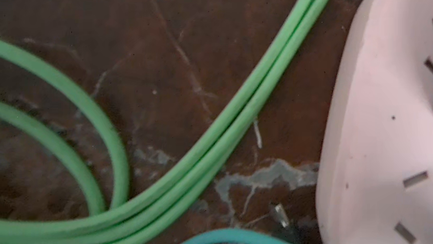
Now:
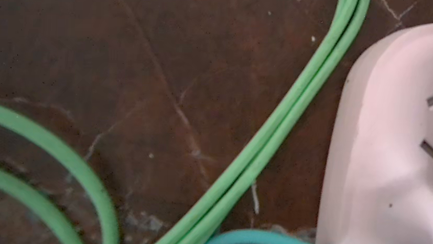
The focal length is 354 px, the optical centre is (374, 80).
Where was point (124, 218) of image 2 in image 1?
[132, 152]
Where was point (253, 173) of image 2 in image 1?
[253, 105]
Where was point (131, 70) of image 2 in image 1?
[131, 10]
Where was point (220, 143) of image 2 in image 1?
[221, 80]
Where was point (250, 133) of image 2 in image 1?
[249, 70]
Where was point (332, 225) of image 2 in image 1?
[329, 144]
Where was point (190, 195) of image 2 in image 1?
[194, 131]
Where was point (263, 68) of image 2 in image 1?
[258, 6]
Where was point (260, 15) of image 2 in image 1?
out of view
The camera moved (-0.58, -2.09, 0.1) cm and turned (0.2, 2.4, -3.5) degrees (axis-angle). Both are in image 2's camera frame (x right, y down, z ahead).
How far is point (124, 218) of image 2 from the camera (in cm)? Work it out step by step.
Match in image 1: (132, 152)
Lens distortion: small, but non-square pixels can throw off triangulation
Estimated depth ≈ 10.0 cm
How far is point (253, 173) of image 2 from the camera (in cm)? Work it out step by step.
Match in image 1: (253, 105)
Lens distortion: small, but non-square pixels can throw off triangulation
Estimated depth ≈ 10.6 cm
